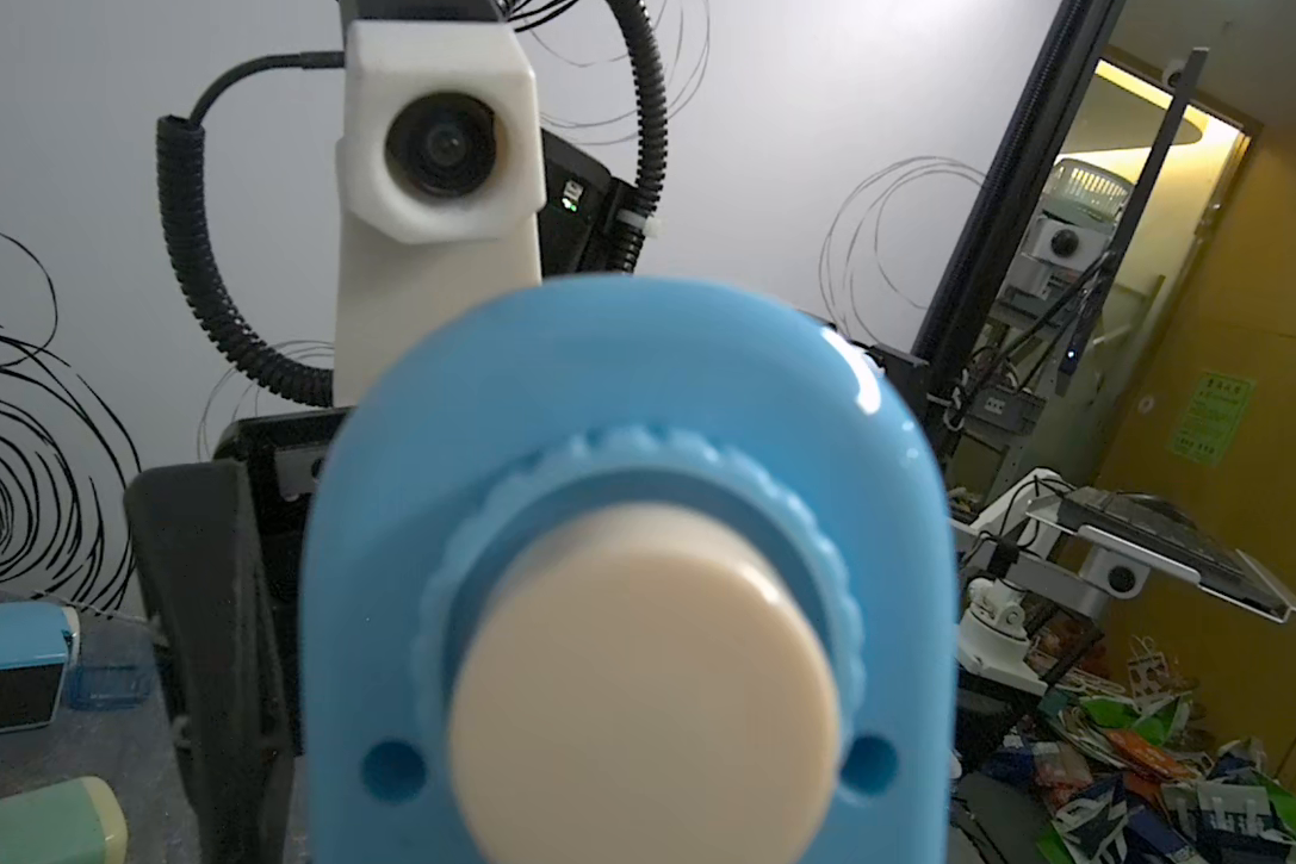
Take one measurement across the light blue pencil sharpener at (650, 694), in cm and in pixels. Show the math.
True size ≈ 5.9 cm
Edge pixels: (303, 694), (952, 694)
Size in the image = 952 − 303 = 649 px
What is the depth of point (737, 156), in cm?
72.5
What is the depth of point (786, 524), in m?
0.07
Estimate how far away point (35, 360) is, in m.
0.70
